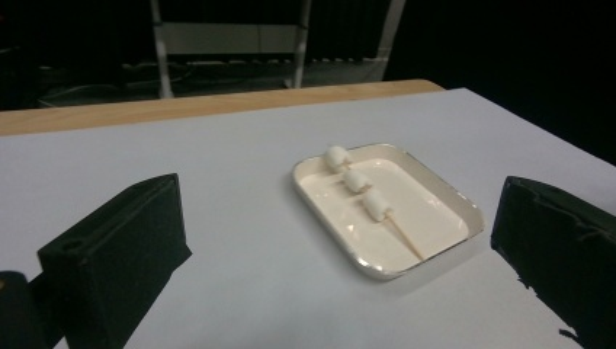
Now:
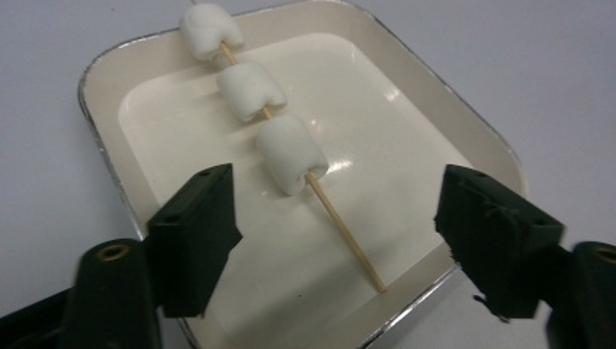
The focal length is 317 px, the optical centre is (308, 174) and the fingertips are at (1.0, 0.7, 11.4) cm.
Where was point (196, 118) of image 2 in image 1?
[330, 192]
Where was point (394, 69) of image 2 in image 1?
[417, 174]
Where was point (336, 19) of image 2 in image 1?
[387, 153]
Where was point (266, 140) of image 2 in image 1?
[368, 198]
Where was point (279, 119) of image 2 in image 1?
[372, 190]
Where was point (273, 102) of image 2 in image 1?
[368, 184]
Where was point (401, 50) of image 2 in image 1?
[420, 166]
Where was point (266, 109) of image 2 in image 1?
[365, 187]
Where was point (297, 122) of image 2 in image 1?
[380, 191]
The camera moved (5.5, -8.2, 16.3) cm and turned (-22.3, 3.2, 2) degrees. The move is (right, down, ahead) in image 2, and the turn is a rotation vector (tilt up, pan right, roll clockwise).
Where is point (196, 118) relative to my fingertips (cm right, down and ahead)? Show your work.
Same point in image 1: (330, 192)
Lens distortion: small
Without the rotation = (330, 192) rotated by (22.3, -3.2, -2) degrees = (311, 64)
Parallax in x = 311 − 196 = 115 px
Pixels from centre = 311 − 308 = 3 px
Depth = (focal length × move right − pixels from centre × move ahead) ÷ parallax = (317 × 5.5 − 3 × 16.3) ÷ 115 = (1743.5 − 48.9) ÷ 115 = 1694.6 ÷ 115 = 14.7 cm
Right of the camera = (x − centre x) × depth ÷ focal length = (196 − 308) × 14.7 ÷ 317 = -5.2 cm
Down from the camera = (y − centre y) × depth ÷ focal length = (118 − 174) × 14.7 ÷ 317 = -2.6 cm
From the fingertips = (right, down, depth) − fingertips = (-5.2, -2.6, 14.7) − (1.0, 0.7, 11.4) = (-6.2, -3.3, 3.3) cm
Between the fingers? no
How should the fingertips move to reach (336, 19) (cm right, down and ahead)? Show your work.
Same point in image 1: (387, 153)
Lens distortion: small
Without the rotation = (387, 153) rotated by (22.3, -3.2, -2) degrees = (373, 17)
Parallax in x = 373 − 336 = 37 px
Pixels from centre = 373 − 308 = 65 px
Depth = (focal length × move right − pixels from centre × move ahead) ÷ parallax = (317 × 5.5 − 65 × 16.3) ÷ 37 = (1743.5 − 1059.5) ÷ 37 = 684 ÷ 37 = 18.5 cm
Right of the camera = (x − centre x) × depth ÷ focal length = (336 − 308) × 18.5 ÷ 317 = 1.6 cm
Down from the camera = (y − centre y) × depth ÷ focal length = (19 − 174) × 18.5 ÷ 317 = -9.0 cm
From the fingertips = (right, down, depth) − fingertips = (1.6, -9.0, 18.5) − (1.0, 0.7, 11.4) = (0.6, -9.7, 7.1) cm
Between the fingers? no
